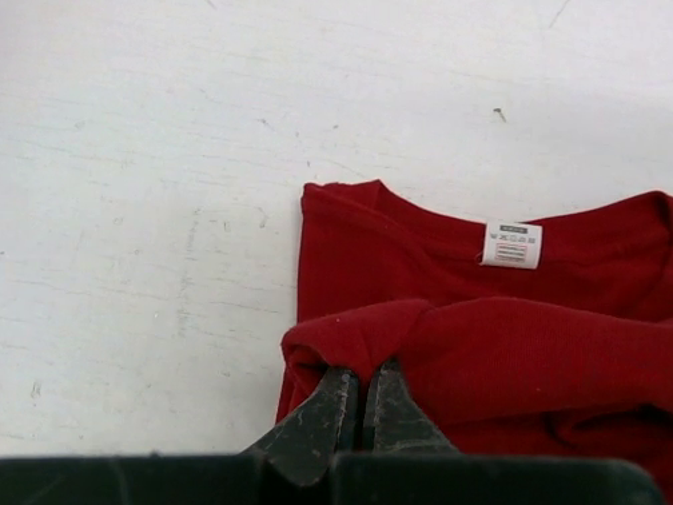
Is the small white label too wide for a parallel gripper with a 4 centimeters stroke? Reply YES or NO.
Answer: NO
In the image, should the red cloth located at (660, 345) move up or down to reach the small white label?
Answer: up
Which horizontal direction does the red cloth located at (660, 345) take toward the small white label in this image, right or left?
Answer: left
